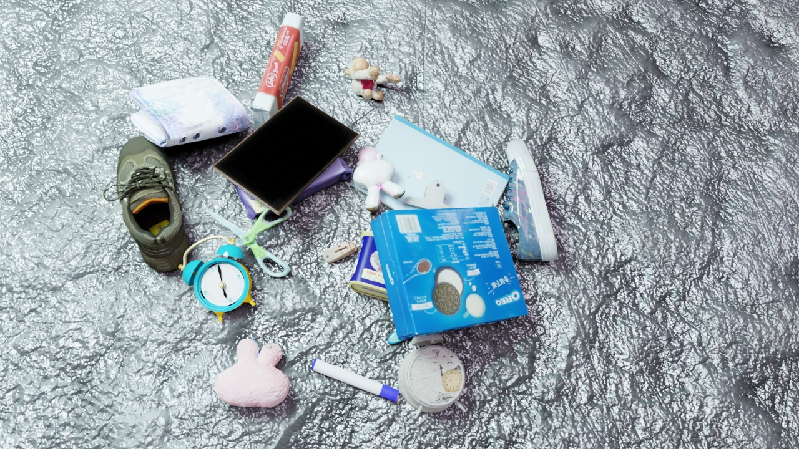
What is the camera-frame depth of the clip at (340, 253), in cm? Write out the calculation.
Opposite edges: (323, 258), (356, 245)
Physical span parallel to the image plane ≈ 6.1 cm
Span in the image = √((356 − 323)² + (258 − 245)²) = 35 px
Focal length ≈ 570 px
Distance = focal length × physical span ÷ span in the image = 570 × 6.1 ÷ 35 = 99.3 cm
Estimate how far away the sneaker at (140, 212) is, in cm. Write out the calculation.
Opposite edges: (120, 152), (183, 253)
Physical span parallel to the image plane ≈ 18.5 cm
Span in the image = √((183 − 120)² + (253 − 152)²) = 119 px
Distance = focal length × physical span ÷ span in the image = 570 × 18.5 ÷ 119 = 88.6 cm
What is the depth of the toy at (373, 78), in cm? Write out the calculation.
Opposite edges: (353, 59), (400, 82)
Physical span parallel to the image plane ≈ 10.1 cm
Span in the image = √((400 − 353)² + (82 − 59)²) = 52 px
Distance = focal length × physical span ÷ span in the image = 570 × 10.1 ÷ 52 = 110.7 cm
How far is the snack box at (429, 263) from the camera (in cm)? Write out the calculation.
Opposite edges: (383, 278), (510, 251)
Physical span parallel to the image plane ≈ 20.9 cm
Span in the image = √((510 − 383)² + (278 − 251)²) = 130 px
Distance = focal length × physical span ÷ span in the image = 570 × 20.9 ÷ 130 = 91.6 cm
